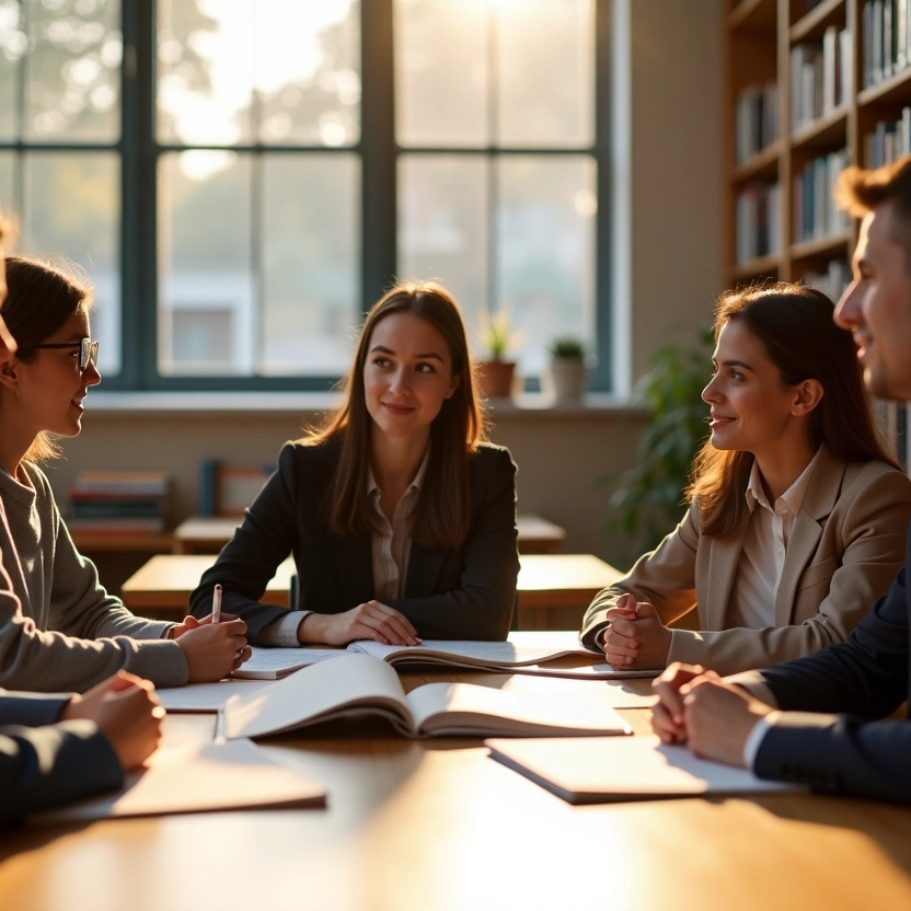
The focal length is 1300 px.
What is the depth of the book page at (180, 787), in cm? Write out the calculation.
Edges: (35, 817), (326, 796)
True size ≈ 26.9 cm
Apparent size = sqrt((326 - 35)^2 + (817 - 796)^2) = 292 px
Depth = focal length * true size / apparent size = 1300 * 26.9 / 292 = 119.8 cm
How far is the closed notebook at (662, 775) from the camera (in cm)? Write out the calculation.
Edges: (486, 741), (800, 789)
True size ≈ 31.3 cm
Apparent size = sqrt((800 - 486)^2 + (789 - 741)^2) = 318 px
Depth = focal length * true size / apparent size = 1300 * 31.3 / 318 = 128.0 cm
